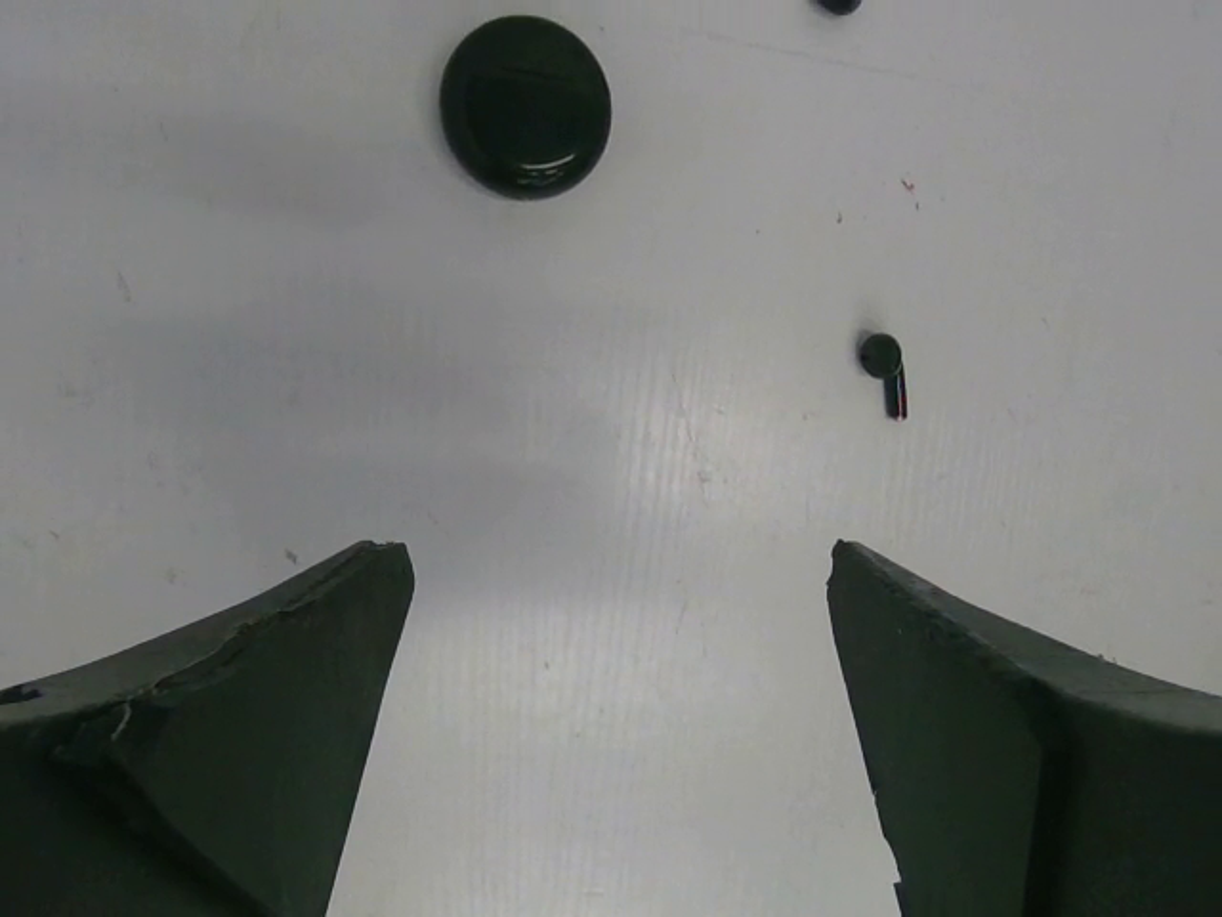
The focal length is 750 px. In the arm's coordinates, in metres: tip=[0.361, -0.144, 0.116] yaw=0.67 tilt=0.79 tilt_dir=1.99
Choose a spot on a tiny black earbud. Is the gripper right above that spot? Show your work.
Tiny black earbud: at (881, 354)
Where the gripper would land: (544, 487)
Offset right in the image ≈ 0.112 m
Offset up in the image ≈ 0.044 m
Image right, in the arm's axes = (cos(yaw), sin(yaw)) = (cos(0.67), sin(0.67)) = (0.784, 0.621)
Image up, in the arm's axes = (-sin(yaw), cos(yaw)) = (-0.621, 0.784)
Move = offset right · image right + offset up · image up = 0.112 · (0.784, 0.621) + 0.044 · (-0.621, 0.784) = (0.060, 0.104) m
New position = tip + move = (0.361, -0.144) + (0.060, 0.104) = (0.421, -0.040) m
Distance to move = √(0.060² + 0.104²) = 0.120 m
Lined up (within 0.02 m)? 0.120 ≥ 0.02, so no
